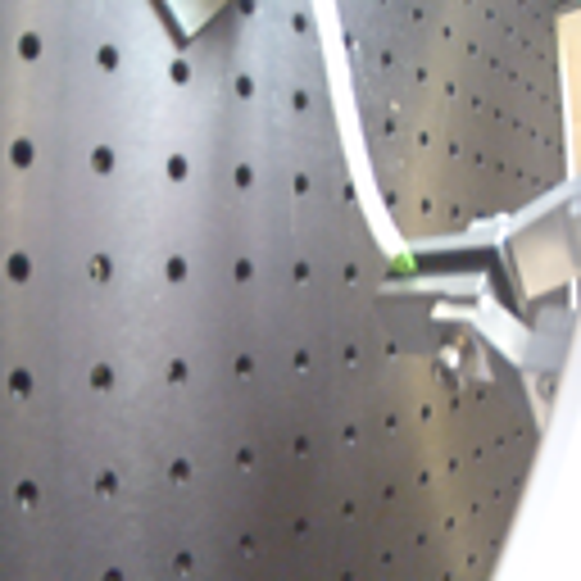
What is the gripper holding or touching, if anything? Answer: It seems to be the end of the white cable.
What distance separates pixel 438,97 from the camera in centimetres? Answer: 23.0 centimeters.
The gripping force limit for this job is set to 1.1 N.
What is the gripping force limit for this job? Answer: 1.1 N
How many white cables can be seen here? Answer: There is one white cable.
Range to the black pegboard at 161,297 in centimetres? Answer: 14.7 centimeters.
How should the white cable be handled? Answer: Hold it gently near its end and avoid bending it sharply.
